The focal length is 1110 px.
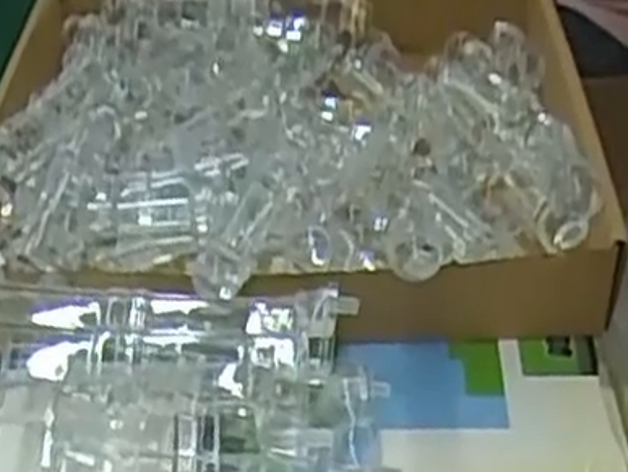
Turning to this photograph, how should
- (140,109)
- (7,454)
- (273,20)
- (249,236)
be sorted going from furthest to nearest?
(273,20), (140,109), (249,236), (7,454)

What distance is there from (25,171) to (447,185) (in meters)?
0.21

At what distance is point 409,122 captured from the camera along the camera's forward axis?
1.961 feet

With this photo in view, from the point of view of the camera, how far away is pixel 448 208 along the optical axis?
21.73 inches

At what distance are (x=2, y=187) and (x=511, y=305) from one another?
9.80 inches

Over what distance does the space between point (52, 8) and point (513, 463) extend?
1.337ft

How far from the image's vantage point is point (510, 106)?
626 millimetres

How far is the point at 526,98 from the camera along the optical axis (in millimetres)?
623

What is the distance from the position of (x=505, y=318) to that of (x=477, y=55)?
0.22 meters

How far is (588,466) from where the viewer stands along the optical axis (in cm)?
44.8

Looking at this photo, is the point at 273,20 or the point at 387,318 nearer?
the point at 387,318

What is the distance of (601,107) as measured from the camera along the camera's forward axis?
0.82m

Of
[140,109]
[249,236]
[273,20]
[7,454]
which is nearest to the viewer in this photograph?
[7,454]

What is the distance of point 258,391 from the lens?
1.382 ft

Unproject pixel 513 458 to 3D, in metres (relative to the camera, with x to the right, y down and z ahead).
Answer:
(0.084, 0.093, 0.462)

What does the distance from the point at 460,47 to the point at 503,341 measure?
225 mm

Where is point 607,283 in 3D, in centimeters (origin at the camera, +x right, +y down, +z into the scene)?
(12.9, 2.1, 48.7)

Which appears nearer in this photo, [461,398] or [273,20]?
[461,398]

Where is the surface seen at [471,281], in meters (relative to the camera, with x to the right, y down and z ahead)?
(0.069, 0.020, 0.485)

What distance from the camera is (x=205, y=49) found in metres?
0.64

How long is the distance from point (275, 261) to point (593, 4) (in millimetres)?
543

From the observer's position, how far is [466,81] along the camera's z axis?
654 millimetres
